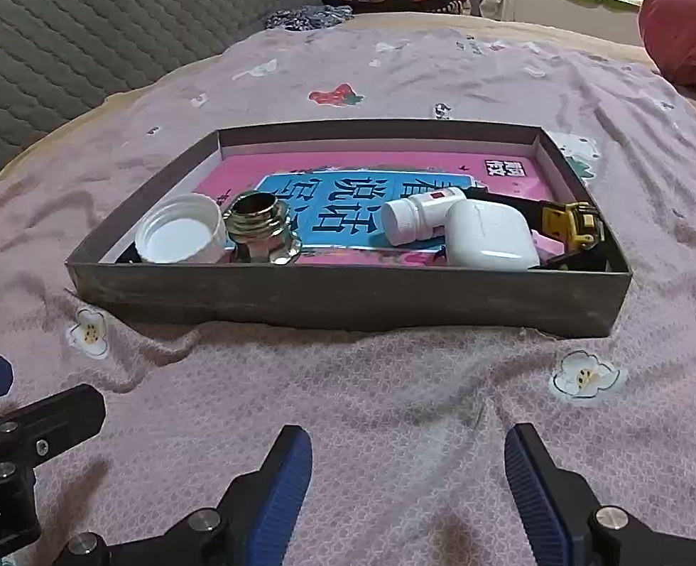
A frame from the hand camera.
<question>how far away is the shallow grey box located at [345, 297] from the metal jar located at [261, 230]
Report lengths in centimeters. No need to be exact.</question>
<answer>roughly 7cm</answer>
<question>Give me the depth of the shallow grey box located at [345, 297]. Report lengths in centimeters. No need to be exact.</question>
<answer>Around 20cm.</answer>
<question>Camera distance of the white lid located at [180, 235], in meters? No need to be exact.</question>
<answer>Roughly 0.22m from the viewpoint.</answer>
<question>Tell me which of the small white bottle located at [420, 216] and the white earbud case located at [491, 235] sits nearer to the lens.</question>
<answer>The white earbud case is in front.</answer>
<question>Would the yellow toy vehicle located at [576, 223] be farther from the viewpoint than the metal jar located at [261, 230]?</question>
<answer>No</answer>
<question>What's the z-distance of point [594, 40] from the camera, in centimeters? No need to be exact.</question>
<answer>Roughly 118cm from the viewpoint.</answer>
